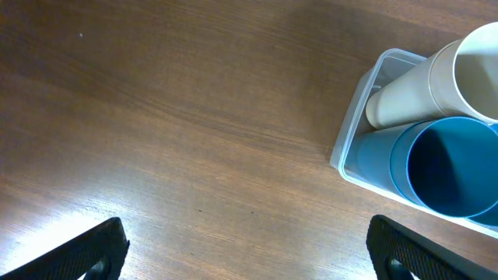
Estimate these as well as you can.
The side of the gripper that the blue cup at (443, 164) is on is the right.
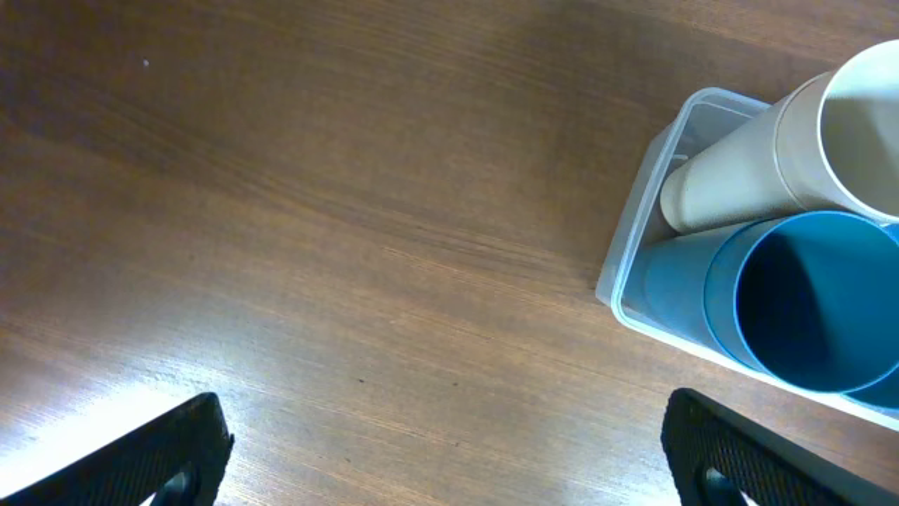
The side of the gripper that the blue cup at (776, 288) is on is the right.
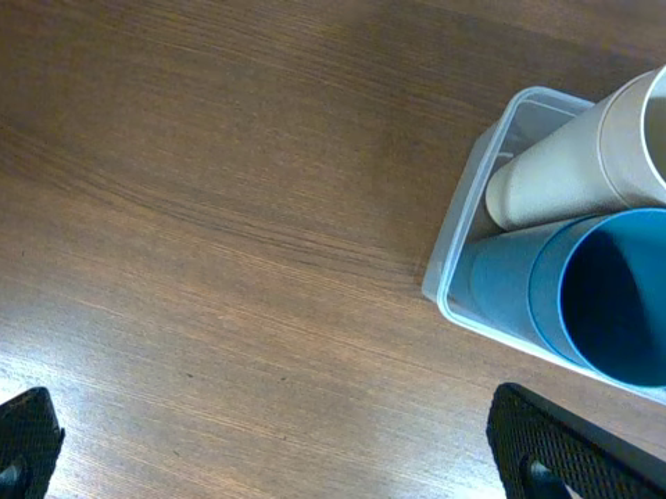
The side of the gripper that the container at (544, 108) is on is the right.
